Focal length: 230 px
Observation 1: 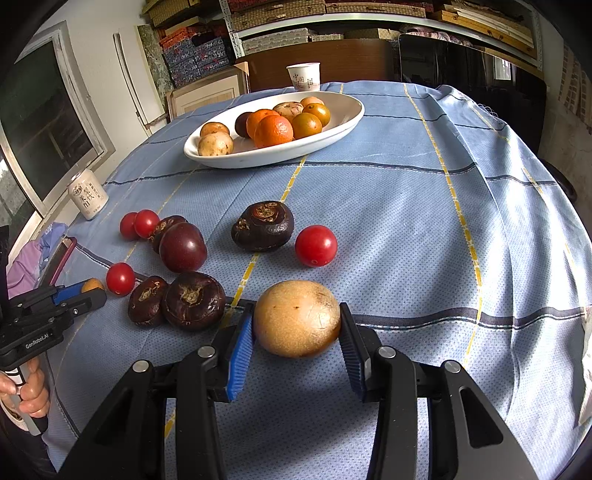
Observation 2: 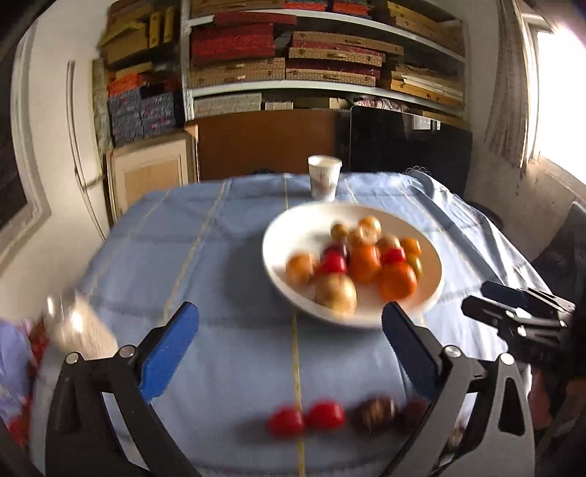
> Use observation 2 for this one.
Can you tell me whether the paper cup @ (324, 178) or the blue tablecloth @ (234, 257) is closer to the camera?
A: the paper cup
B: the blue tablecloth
B
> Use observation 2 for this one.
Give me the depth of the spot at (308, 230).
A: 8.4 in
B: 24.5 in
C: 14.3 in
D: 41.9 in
C
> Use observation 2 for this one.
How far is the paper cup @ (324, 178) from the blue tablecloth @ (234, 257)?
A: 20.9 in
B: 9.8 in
B
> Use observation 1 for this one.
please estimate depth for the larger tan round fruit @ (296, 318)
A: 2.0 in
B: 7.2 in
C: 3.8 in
C
